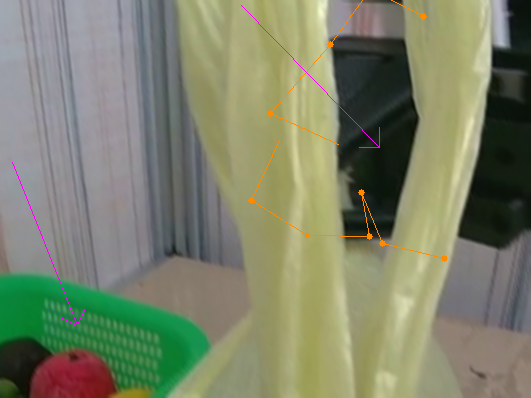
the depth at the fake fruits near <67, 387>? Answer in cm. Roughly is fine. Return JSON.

{"estimate_cm": 50}

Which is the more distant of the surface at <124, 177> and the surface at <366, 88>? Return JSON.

{"estimate": "surface at <124, 177>"}

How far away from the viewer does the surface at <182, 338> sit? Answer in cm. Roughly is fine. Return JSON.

{"estimate_cm": 51}

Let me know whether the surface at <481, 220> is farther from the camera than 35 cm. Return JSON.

{"estimate": false}

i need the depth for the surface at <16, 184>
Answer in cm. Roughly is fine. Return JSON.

{"estimate_cm": 67}

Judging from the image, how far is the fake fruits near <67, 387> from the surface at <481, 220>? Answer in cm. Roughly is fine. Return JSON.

{"estimate_cm": 40}

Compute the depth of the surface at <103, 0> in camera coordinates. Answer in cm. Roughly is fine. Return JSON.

{"estimate_cm": 74}

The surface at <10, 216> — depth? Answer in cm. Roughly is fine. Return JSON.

{"estimate_cm": 66}

